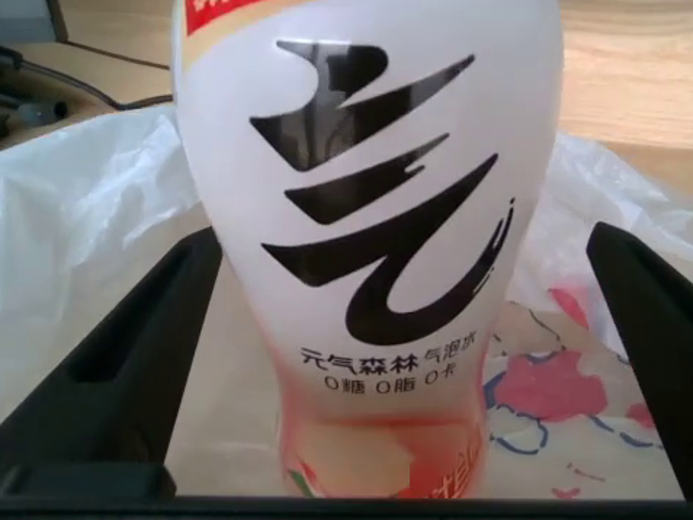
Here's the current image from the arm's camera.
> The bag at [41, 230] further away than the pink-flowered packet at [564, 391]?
No
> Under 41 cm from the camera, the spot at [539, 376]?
Yes
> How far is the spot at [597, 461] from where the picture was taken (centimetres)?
The spot at [597, 461] sits about 18.5 cm away.
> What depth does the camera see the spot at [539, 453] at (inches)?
Its depth is about 7.5 in.
